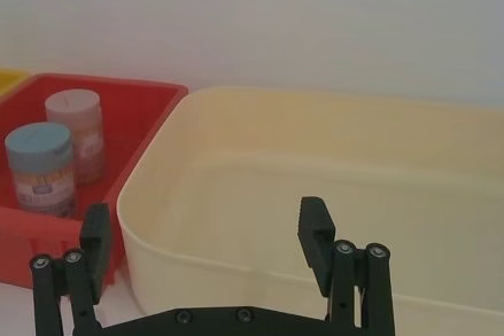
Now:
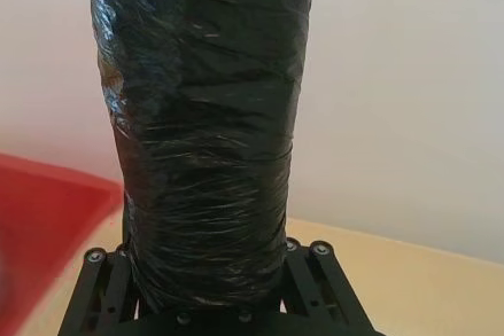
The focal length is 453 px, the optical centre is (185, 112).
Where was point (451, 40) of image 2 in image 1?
out of view
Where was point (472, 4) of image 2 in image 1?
out of view
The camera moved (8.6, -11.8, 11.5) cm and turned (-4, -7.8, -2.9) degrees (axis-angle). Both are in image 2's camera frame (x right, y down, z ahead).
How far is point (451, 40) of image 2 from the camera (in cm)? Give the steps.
Same point in image 1: out of view, so can't triangulate
Estimated depth ≈ 26.3 cm
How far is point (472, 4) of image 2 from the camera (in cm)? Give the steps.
Same point in image 1: out of view, so can't triangulate
Estimated depth ≈ 24.9 cm
